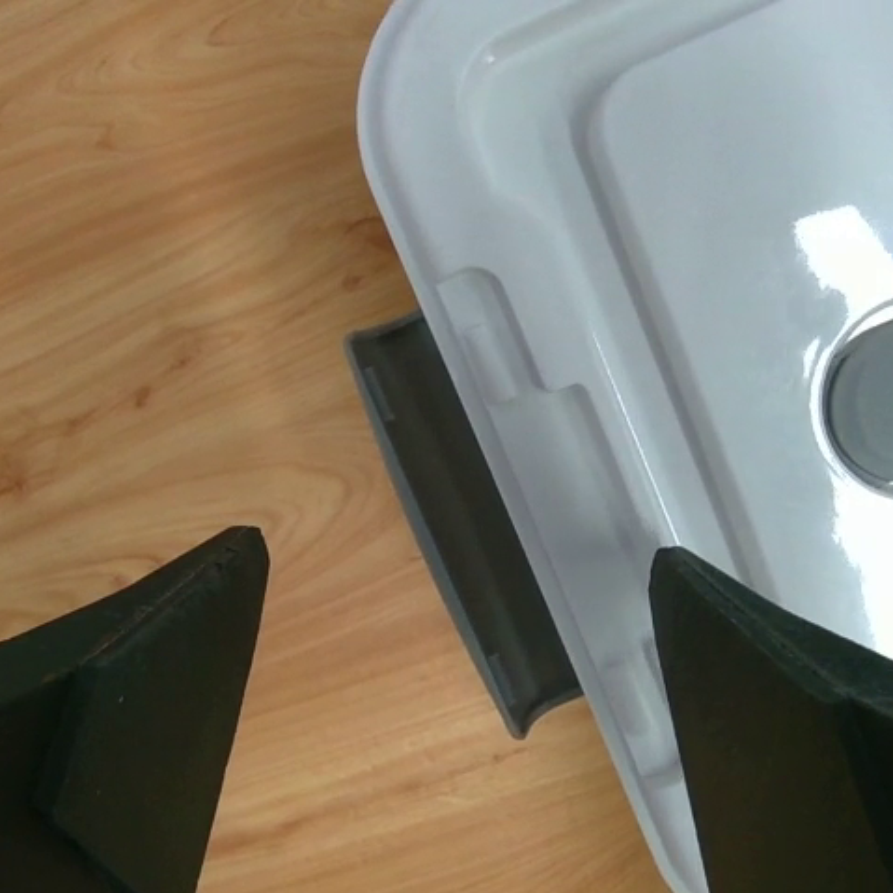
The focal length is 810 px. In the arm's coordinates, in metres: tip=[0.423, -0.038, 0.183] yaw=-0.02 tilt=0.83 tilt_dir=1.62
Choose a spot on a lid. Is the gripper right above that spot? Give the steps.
Lid: pixel (813, 237)
Where the gripper would land: (466, 531)
Offset right in the picture ≈ 0.067 m
Offset up in the picture ≈ 0.061 m
Picture right, in the arm's axes = (cos(yaw), sin(yaw)) = (cos(-0.02), sin(-0.02)) = (1.000, -0.020)
Picture up, in the arm's axes = (-sin(yaw), cos(yaw)) = (0.020, 1.000)
Move = offset right × picture right + offset up × picture up = 0.067 × (1.000, -0.020) + 0.061 × (0.020, 1.000) = (0.068, 0.060) m
New position = tip + move = (0.423, -0.038) + (0.068, 0.060) = (0.491, 0.022) m
Length of the move = √(0.068² + 0.060²) = 0.091 m
Lined up (within 0.02 m)? 0.091 ≥ 0.02, so no
